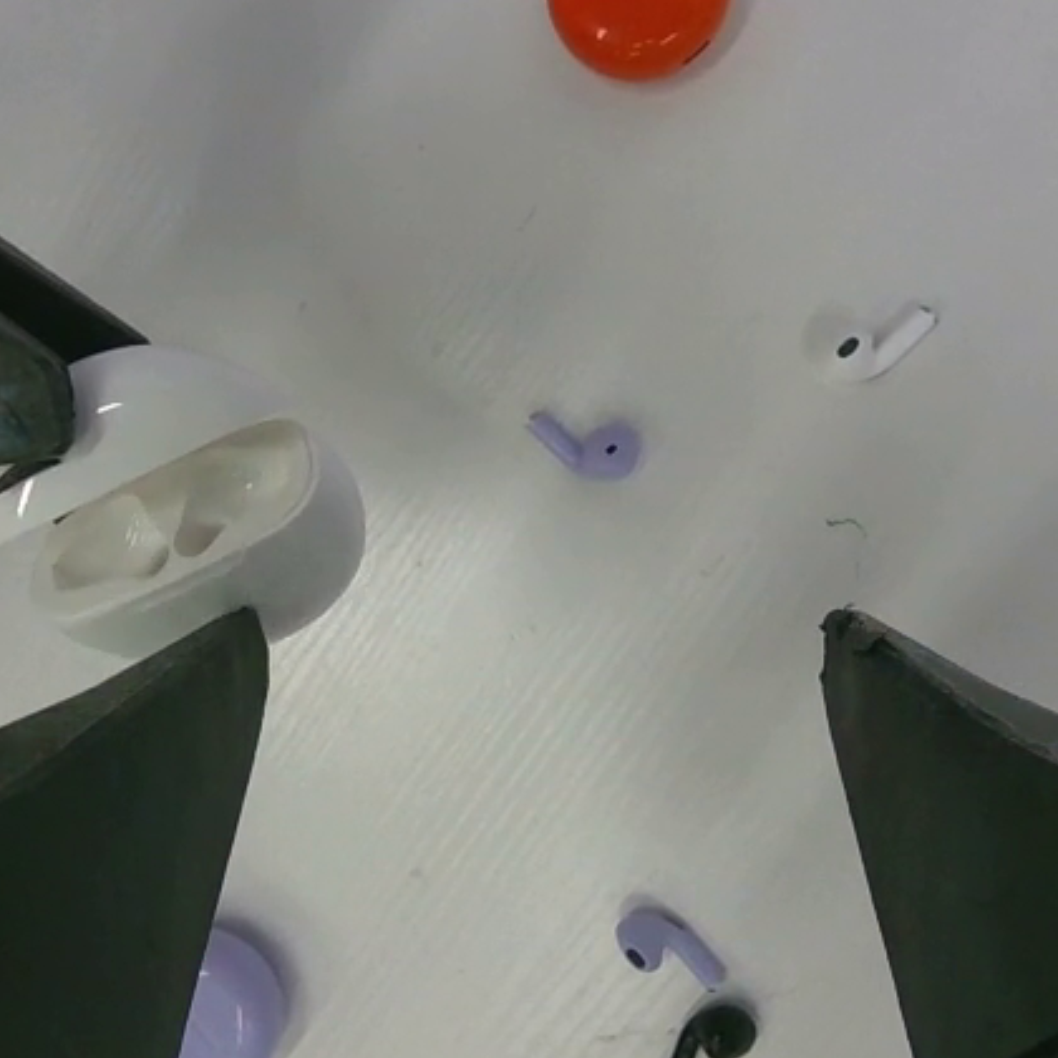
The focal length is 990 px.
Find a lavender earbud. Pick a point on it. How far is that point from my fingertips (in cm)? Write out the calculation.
Where the fingertips would meet: pixel (541, 631), depth ≈ 14.9 cm
Lavender earbud: pixel (608, 454), depth ≈ 26.5 cm
Ahead = object depth − fingertip depth = 26.5 − 14.9 = 11.6 cm
Right of the fingertips ≈ 1.6 cm
Down from the fingertips ≈ -3.4 cm
Straight-line distance = √(ahead² + right² + down²) = √(11.6² + 1.6² + (-3.4)²) = 12.2 cm
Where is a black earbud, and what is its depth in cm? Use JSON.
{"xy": [719, 1031], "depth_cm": 26.9}
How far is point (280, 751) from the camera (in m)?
0.294
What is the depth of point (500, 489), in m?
0.282
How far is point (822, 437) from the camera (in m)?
0.267
